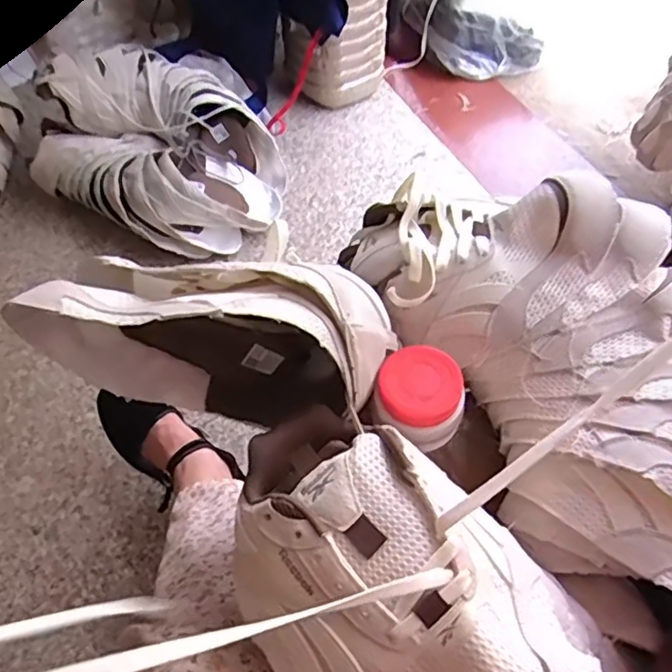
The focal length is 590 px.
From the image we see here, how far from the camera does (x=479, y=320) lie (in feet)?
1.396

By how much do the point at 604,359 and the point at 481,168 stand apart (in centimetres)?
84.4

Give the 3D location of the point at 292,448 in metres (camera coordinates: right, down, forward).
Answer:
(-0.028, 0.072, 0.380)

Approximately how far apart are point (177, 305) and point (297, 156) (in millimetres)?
910

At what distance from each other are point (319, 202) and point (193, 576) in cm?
80.3

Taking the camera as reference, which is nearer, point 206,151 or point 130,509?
point 130,509

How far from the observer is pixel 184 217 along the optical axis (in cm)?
98.0

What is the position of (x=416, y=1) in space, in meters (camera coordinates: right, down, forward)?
(0.184, -0.764, 1.351)

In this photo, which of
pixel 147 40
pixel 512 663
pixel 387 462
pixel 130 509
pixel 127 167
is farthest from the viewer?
pixel 147 40

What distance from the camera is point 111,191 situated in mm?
986

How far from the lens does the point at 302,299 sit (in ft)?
1.245

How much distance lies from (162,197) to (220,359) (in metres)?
0.596

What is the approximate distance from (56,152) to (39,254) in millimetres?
184

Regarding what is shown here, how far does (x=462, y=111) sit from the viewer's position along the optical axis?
126.0 centimetres

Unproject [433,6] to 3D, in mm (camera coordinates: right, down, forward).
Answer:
(212, -713, 1281)

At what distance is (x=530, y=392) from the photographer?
0.409 metres

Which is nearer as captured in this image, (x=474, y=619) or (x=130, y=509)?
(x=474, y=619)

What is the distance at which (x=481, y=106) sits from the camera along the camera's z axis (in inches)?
49.77

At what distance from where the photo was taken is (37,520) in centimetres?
77.7

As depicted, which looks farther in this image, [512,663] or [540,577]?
[540,577]

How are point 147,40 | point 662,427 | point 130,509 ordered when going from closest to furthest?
1. point 662,427
2. point 130,509
3. point 147,40

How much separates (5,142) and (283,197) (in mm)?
530

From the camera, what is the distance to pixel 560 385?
40.1 centimetres
